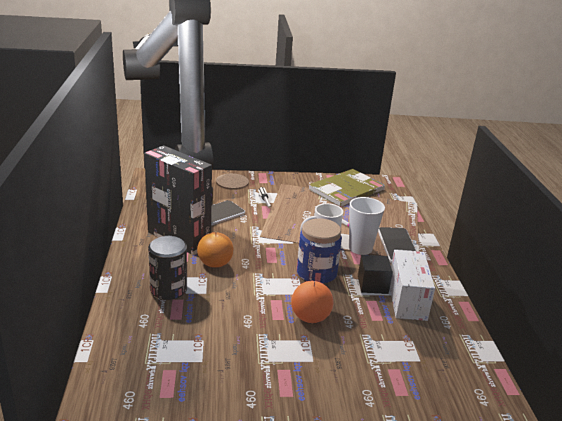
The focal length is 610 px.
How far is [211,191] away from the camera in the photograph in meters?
1.323

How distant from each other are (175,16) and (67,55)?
2.447 feet

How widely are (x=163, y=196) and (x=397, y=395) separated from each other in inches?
25.71

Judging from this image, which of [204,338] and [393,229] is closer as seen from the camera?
[204,338]

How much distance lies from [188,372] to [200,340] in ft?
0.274

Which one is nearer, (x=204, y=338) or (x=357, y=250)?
(x=204, y=338)

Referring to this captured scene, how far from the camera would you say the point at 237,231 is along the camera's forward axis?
4.768 ft

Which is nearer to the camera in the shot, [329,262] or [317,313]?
[317,313]

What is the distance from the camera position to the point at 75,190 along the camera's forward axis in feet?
3.942

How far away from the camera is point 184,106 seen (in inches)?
56.95

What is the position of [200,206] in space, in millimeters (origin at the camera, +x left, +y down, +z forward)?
(174, -8, 1312)

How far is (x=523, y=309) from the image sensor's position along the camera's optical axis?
4.804ft

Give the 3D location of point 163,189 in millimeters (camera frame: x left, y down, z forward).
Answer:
(258, -45, 1331)

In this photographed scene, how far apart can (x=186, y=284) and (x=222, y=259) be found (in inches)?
4.00

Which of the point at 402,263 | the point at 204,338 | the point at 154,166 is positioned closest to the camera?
the point at 204,338

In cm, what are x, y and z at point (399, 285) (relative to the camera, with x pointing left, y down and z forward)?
(-23.3, 14.8, 119.6)

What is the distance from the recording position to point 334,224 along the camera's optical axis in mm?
1281

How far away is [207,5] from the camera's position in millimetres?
1357

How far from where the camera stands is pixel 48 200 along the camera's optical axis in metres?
1.014

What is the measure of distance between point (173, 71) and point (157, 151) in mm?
597

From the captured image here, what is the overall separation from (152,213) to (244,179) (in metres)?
0.375

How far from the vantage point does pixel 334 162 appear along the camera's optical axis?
6.708ft

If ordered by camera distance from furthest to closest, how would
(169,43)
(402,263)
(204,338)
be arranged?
1. (169,43)
2. (402,263)
3. (204,338)
